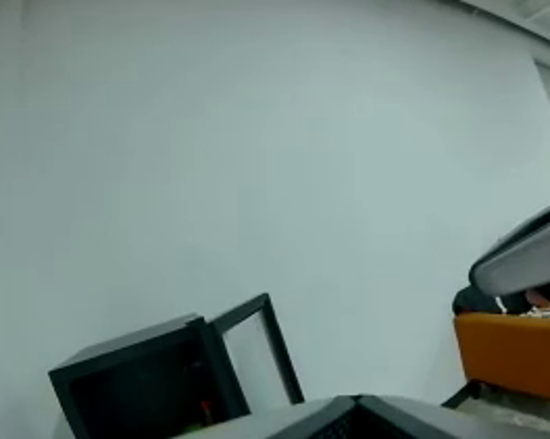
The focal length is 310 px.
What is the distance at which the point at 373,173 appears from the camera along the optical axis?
149.6 cm

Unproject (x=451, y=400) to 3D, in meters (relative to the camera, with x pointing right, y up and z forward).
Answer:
(0.953, -1.025, 1.404)

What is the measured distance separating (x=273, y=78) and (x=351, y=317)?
1.159 m

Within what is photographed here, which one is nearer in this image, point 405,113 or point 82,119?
point 82,119

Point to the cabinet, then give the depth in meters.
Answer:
(153, 381), 0.913 meters

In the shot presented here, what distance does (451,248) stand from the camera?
1575 millimetres

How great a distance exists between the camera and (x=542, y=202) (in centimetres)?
196.2

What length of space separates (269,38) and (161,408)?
161.6cm

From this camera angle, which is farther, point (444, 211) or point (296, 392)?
point (444, 211)

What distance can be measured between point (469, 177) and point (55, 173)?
83.03 inches

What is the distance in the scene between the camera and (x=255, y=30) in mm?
1452

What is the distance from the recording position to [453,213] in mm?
1616

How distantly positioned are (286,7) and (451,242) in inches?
62.20

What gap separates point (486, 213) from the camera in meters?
1.712

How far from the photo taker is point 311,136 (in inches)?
56.31

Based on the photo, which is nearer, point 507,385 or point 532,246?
point 532,246

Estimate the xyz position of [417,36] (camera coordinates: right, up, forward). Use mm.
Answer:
(893, 1254, 1810)

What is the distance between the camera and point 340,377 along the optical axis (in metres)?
1.262
